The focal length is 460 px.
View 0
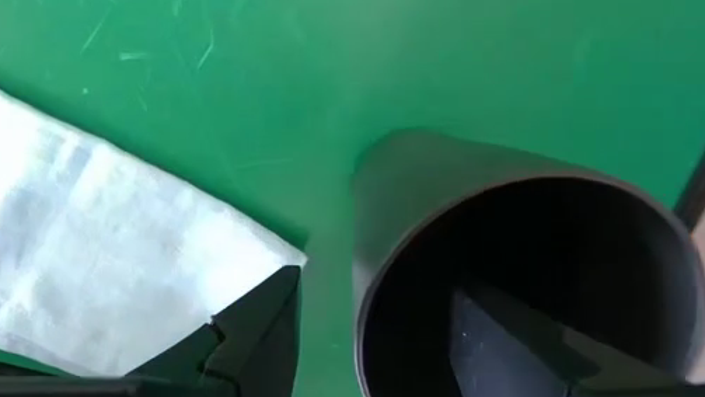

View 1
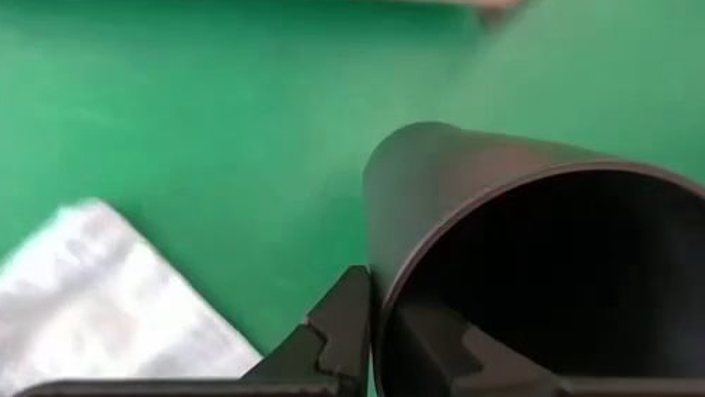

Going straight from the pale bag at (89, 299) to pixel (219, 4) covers 224 millimeters.
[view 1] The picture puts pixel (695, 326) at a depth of 107 millimeters.
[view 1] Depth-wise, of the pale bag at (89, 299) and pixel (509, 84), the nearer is the pale bag at (89, 299).
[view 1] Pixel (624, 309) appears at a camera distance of 125 millimeters.
